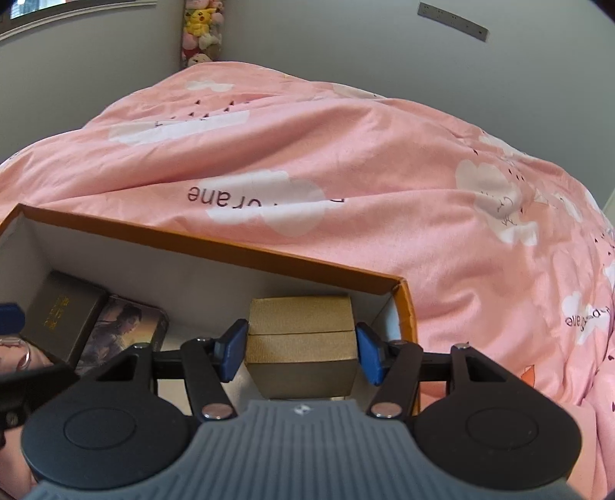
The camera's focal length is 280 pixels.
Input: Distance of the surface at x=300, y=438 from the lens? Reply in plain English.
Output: The depth of the surface at x=300, y=438 is 4.6 centimeters.
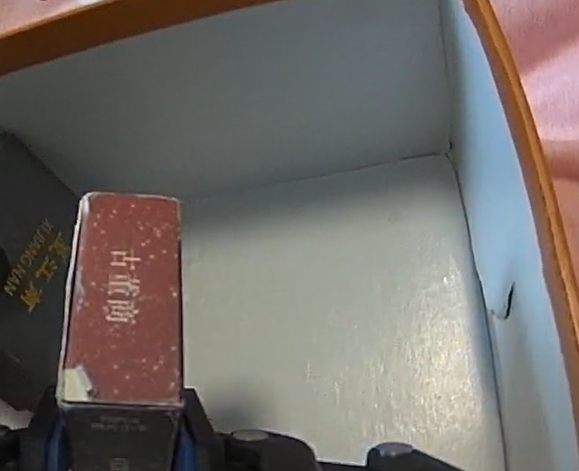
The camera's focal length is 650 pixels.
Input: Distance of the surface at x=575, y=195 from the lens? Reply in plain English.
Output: The depth of the surface at x=575, y=195 is 24.7 centimeters.
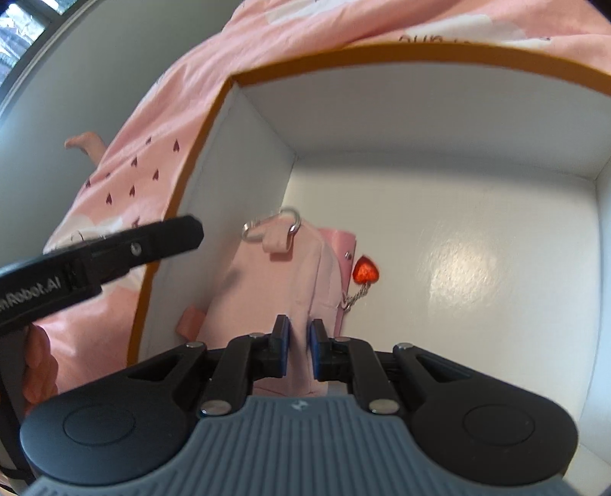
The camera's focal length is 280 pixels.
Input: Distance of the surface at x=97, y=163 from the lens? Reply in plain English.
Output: The depth of the surface at x=97, y=163 is 46.8 centimeters.
